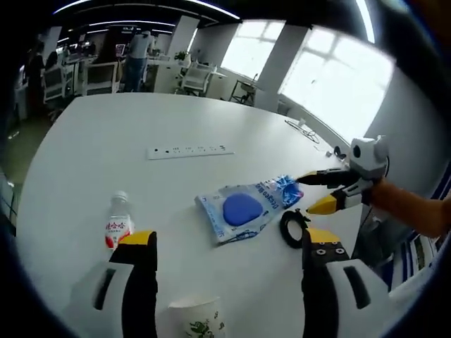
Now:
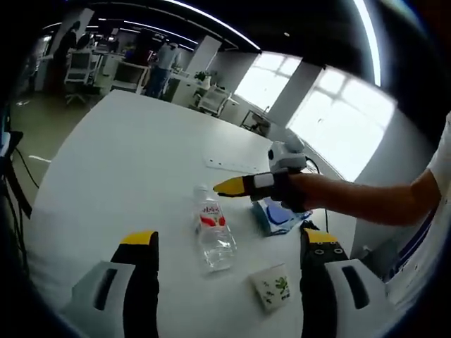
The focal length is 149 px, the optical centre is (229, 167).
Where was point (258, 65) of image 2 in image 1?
[241, 34]
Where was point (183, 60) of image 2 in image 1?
[163, 44]
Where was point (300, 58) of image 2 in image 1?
[283, 21]
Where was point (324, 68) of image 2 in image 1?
[311, 28]
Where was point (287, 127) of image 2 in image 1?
[279, 92]
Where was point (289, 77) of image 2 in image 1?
[274, 41]
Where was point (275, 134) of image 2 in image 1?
[266, 101]
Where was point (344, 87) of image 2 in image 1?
[335, 46]
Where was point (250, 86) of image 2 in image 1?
[236, 57]
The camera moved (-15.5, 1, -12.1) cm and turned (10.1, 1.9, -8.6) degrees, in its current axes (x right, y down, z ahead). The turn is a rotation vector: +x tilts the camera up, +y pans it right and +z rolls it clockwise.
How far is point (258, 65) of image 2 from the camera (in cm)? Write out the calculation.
Same point in image 1: (241, 34)
Lens distortion: too large to triangulate
Depth by eye: about 368.8 cm
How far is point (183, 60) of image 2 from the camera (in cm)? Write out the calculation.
Same point in image 1: (163, 44)
Lens distortion: too large to triangulate
Depth by eye: about 485.1 cm
